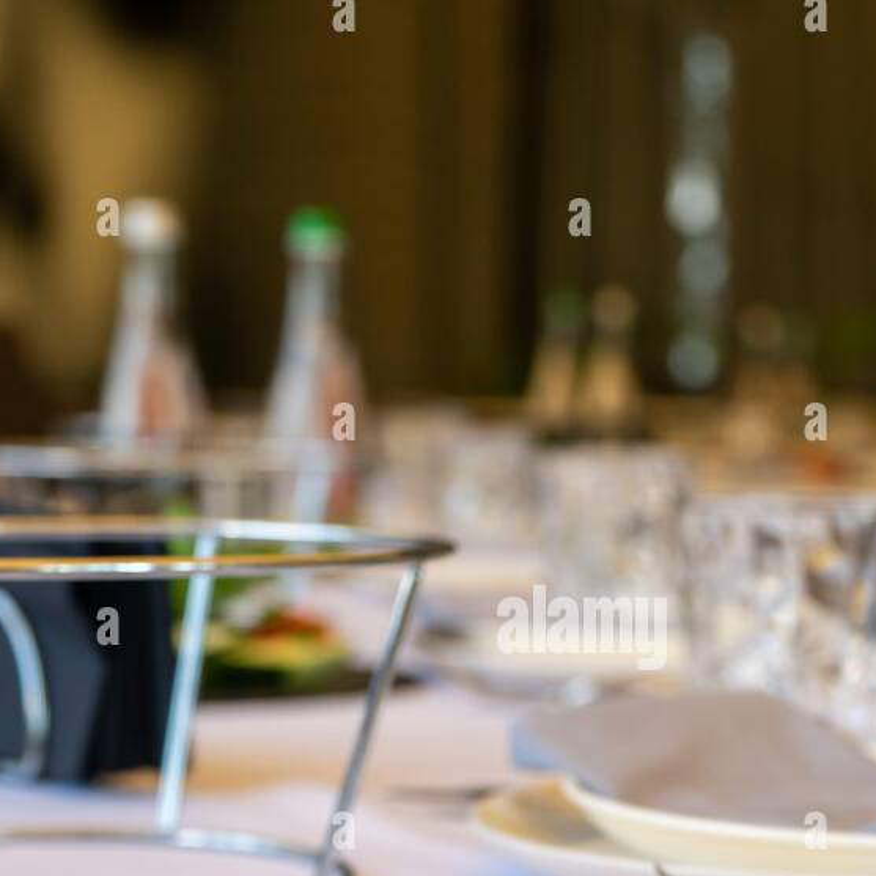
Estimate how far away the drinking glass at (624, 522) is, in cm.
194.4
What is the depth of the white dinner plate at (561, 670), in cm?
160.4
